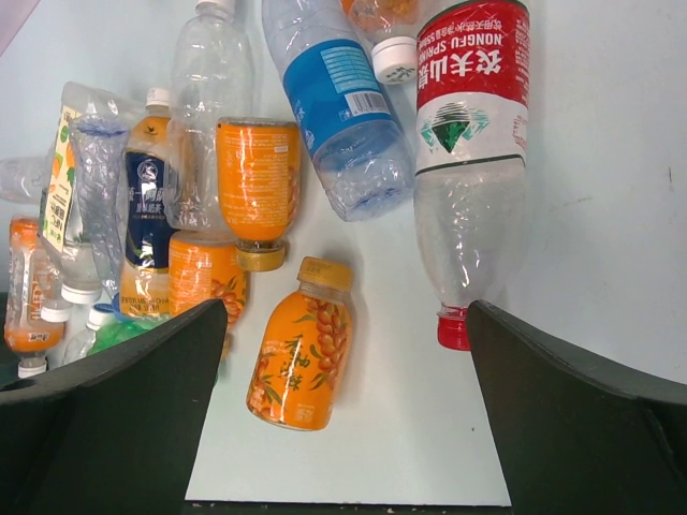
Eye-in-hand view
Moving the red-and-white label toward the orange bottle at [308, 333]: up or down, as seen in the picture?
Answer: down
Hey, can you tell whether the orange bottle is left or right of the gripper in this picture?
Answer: left
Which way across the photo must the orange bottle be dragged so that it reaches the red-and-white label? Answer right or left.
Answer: right
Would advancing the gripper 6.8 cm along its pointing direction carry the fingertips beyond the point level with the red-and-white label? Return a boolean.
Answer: false
